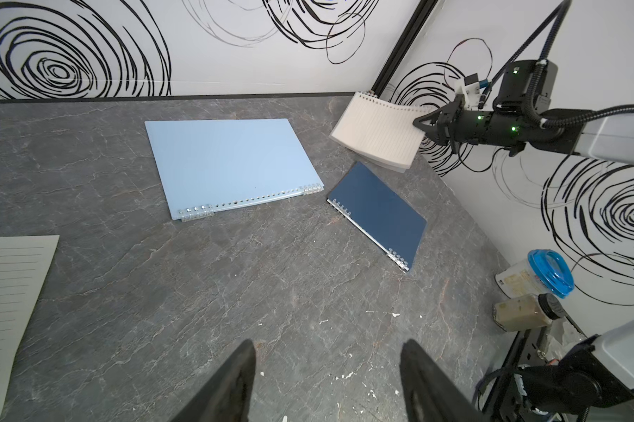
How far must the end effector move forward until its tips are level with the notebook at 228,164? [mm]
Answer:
343
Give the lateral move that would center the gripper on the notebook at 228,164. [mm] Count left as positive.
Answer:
178
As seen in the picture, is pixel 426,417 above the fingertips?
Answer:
no
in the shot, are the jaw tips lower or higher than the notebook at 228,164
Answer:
lower
